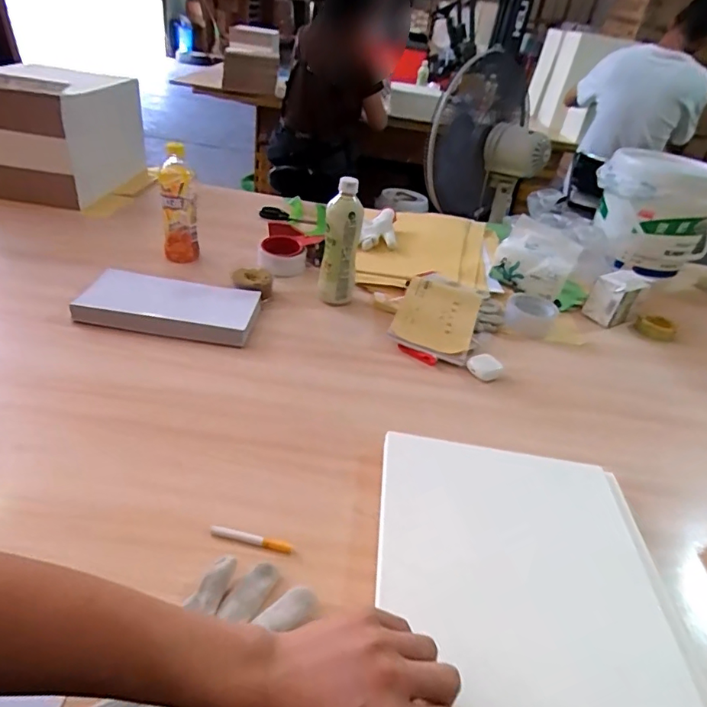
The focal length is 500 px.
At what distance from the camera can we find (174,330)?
2.508 feet

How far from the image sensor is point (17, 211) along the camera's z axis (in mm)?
1076

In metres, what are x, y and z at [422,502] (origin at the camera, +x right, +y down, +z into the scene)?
(0.077, 0.166, 0.560)

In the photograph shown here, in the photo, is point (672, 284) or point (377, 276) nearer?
point (377, 276)

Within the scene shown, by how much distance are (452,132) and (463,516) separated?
3.895 ft

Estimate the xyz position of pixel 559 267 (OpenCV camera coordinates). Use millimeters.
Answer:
(396, -165, 972)

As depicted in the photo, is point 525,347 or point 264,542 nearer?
point 264,542

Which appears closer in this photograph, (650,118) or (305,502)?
(305,502)

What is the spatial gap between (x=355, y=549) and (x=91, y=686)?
25.4 cm

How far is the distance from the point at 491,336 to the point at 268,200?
0.736 m

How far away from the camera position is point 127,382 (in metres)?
0.677

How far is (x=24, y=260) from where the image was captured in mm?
908

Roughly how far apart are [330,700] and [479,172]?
1.341 metres

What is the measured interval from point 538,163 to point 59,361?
118.5cm

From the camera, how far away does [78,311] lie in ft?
2.503

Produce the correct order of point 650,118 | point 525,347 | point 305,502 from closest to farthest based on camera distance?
point 305,502, point 525,347, point 650,118

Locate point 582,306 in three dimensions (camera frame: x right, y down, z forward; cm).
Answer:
(45.8, -9.4, 101.0)

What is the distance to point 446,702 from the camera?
1.090 ft

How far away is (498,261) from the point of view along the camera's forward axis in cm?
101.7

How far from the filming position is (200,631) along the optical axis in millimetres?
326

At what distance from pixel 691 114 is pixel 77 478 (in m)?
2.449

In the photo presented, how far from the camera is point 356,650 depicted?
1.095 feet

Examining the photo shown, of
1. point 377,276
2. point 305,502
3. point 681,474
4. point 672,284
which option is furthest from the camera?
point 672,284
